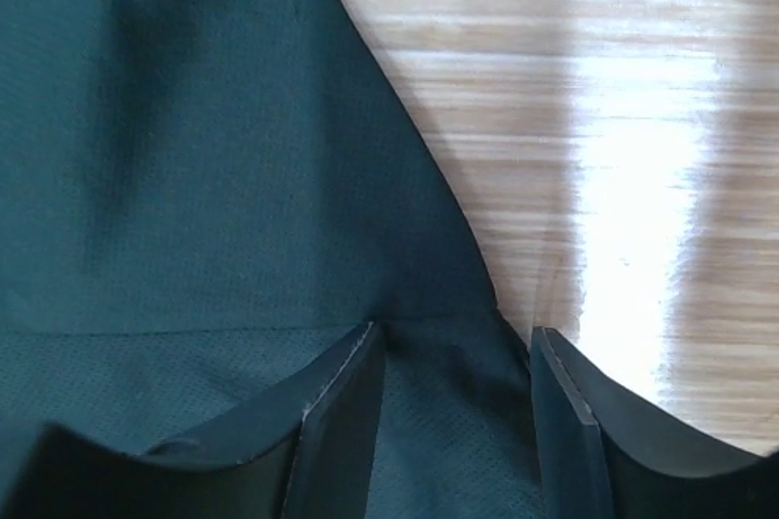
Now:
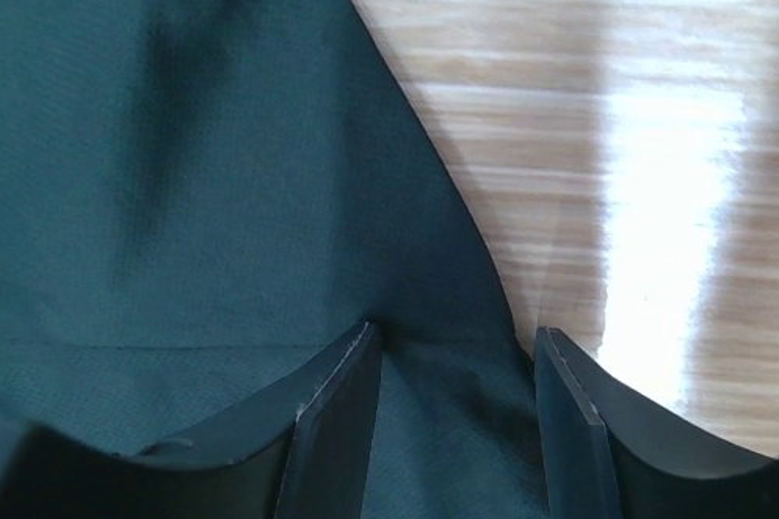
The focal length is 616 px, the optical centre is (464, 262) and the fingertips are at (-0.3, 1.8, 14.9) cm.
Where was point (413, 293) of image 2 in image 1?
[394, 270]
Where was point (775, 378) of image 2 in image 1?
[753, 338]
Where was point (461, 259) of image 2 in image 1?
[442, 234]
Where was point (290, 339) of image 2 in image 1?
[269, 320]
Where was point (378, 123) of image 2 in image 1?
[353, 95]
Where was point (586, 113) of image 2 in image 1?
[561, 77]
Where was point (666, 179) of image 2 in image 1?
[642, 141]
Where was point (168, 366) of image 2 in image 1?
[144, 351]
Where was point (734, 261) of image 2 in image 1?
[711, 221]
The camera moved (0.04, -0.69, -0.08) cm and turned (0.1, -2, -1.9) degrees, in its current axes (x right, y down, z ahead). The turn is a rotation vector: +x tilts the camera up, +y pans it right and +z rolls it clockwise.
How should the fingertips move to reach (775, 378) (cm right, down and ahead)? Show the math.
In image 1: (753, 338)
Lens distortion: small
With the camera's turn undone = (753, 338) rotated by (-0.1, 2, 1.9) degrees = (777, 350)
Parallax in y = 350 − 378 = -28 px
Pixels from centre = 350 − 262 = 88 px
Depth = (focal length × move down − pixels from centre × move ahead) ÷ parallax = (616 × (-0.69) − 88 × (-0.08)) ÷ (-28) = (-425.04 − (-7.04)) ÷ (-28) = -418 ÷ (-28) = 14.9 cm
Right of the camera = (x − centre x) × depth ÷ focal length = (775 − 464) × 14.9 ÷ 616 = 7.5 cm
Down from the camera = (y − centre y) × depth ÷ focal length = (378 − 262) × 14.9 ÷ 616 = 2.8 cm
From the fingertips = (right, down, depth) − fingertips = (7.5, 2.8, 14.9) − (-0.3, 1.8, 14.9) = (7.8, 1.0, 0.0) cm
Between the fingers? no
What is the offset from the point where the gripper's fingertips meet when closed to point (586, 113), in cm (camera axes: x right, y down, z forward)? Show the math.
In image 1: (561, 77)
Lens distortion: small
With the camera's turn undone = (561, 77) rotated by (-0.1, 2, 1.9) degrees = (589, 81)
Parallax in y = 81 − 113 = -32 px
Pixels from centre = 81 − 262 = -181 px
Depth = (focal length × move down − pixels from centre × move ahead) ÷ parallax = (616 × (-0.69) − (-181) × (-0.08)) ÷ (-32) = (-425.04 − 14.48) ÷ (-32) = -439.52 ÷ (-32) = 13.7 cm
Right of the camera = (x − centre x) × depth ÷ focal length = (586 − 464) × 13.7 ÷ 616 = 2.7 cm
Down from the camera = (y − centre y) × depth ÷ focal length = (113 − 262) × 13.7 ÷ 616 = -3.3 cm
From the fingertips = (right, down, depth) − fingertips = (2.7, -3.3, 13.7) − (-0.3, 1.8, 14.9) = (3.0, -5.1, -1.2) cm
Between the fingers? no
